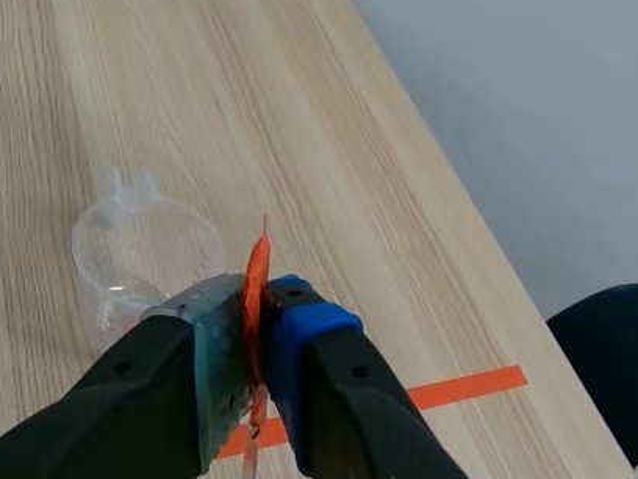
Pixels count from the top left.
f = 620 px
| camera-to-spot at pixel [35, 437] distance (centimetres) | 7 |
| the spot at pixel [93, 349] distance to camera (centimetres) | 42 |
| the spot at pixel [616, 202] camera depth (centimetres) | 104 |
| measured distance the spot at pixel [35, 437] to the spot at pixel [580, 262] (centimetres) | 120 |
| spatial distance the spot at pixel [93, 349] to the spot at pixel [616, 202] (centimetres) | 91 |
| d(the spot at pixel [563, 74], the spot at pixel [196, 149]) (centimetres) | 60 |
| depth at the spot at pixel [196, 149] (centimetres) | 58 |
